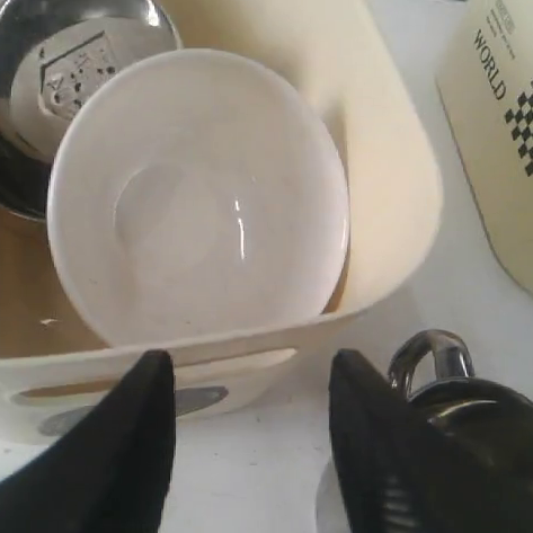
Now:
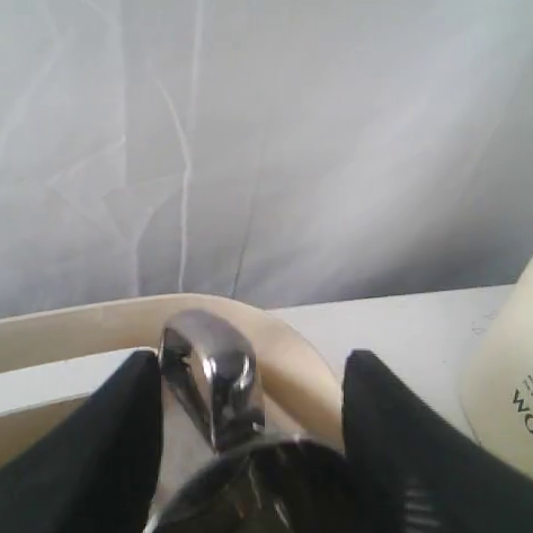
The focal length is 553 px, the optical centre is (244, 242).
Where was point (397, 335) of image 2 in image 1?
[392, 27]
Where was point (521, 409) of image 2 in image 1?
[479, 45]
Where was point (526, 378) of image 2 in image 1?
[489, 13]
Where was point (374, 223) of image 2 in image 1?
out of view
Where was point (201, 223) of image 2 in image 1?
out of view
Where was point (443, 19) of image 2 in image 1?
out of view
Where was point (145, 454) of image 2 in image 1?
on the gripper
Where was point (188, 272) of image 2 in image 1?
out of view
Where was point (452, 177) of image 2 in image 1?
out of view
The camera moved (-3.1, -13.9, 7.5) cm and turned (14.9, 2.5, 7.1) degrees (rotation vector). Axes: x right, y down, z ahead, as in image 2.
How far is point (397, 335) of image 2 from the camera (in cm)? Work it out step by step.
Same point in image 1: (392, 27)
Lens distortion: small
Corrected for the turn = (392, 27) rotated by (-14.9, -2.5, -7.1) degrees = (341, 168)
Shift in y = 168 - 335 = -167 px
Pixels from centre = 168 - 242 = -74 px
Depth = (focal length × move down - pixels from centre × move ahead) / shift = (553 × (-13.9) - (-74) × 7.5) / (-167) = (-7686.7 - (-555)) / (-167) = -7131.7 / (-167) = 42.7 cm
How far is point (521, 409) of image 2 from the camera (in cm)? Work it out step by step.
Same point in image 1: (479, 45)
Lens distortion: small
Corrected for the turn = (479, 45) rotated by (-14.9, -2.5, -7.1) degrees = (422, 174)
Shift in y = 174 - 409 = -235 px
Pixels from centre = 174 - 242 = -68 px
Depth = (focal length × move down - pixels from centre × move ahead) / shift = (553 × (-13.9) - (-68) × 7.5) / (-235) = (-7686.7 - (-510)) / (-235) = -7176.7 / (-235) = 30.5 cm
